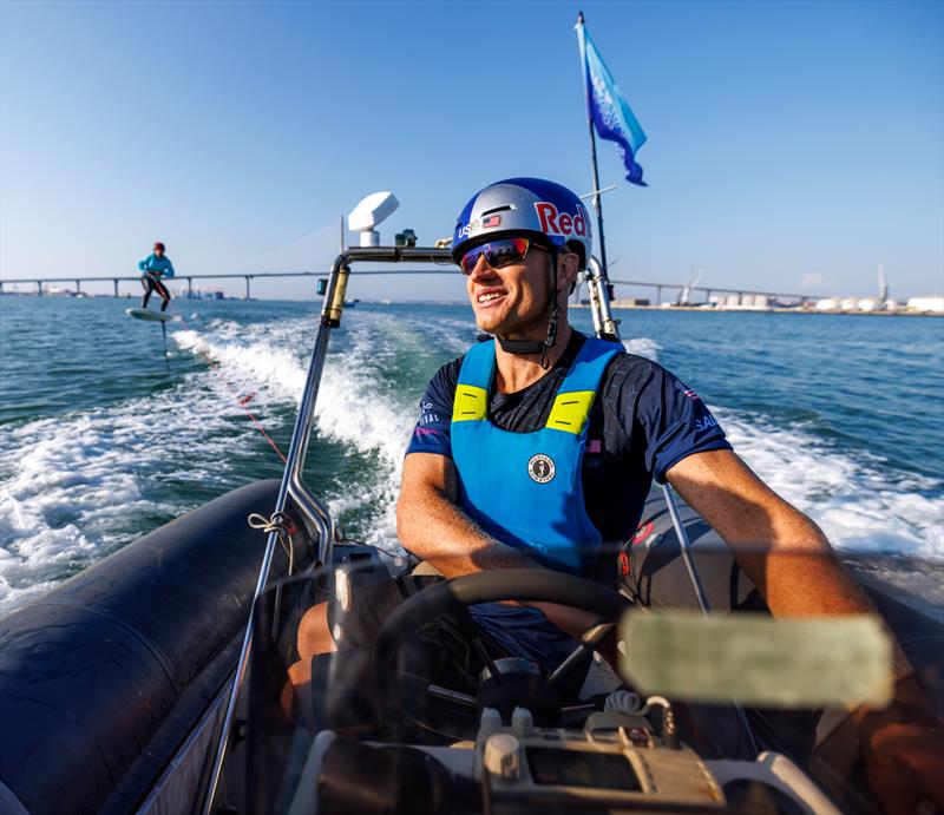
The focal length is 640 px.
Q: Could you estimate how far the sunglasses is from the camera? Use m.
A: 1.219
Q: Give me the depth of the blue and silver helmet. Use m.
A: 1.203
Q: What's the distance from my viewpoint to the navy blue shirt? Use m.
A: 1.134
Q: How far away from the viewer does point [714, 500] sit? Use m.
A: 0.983
Q: What distance is the steering wheel from the camera at? Use m.
A: 0.759
Q: I want to know how far point [526, 370] is from the camera. Use m.
A: 1.270
